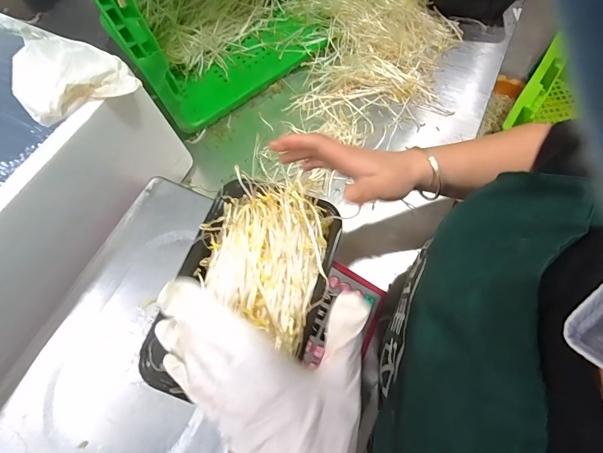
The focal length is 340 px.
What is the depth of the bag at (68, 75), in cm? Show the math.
Edges: (12, 83), (141, 83)
Actual size ≈ 12.5 cm
Size in pixels = 141 − 12 = 129 px
Depth = focal length × actual size / size in pixels = 340 × 12.5 / 129 = 32.9 cm
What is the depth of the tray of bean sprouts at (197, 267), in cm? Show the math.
Edges: (254, 184), (154, 389)
Actual size ≈ 19.1 cm
Size in pixels = √((254 − 154)² + (389 − 184)²) = 228 px
Depth = focal length × actual size / size in pixels = 340 × 19.1 / 228 = 28.5 cm
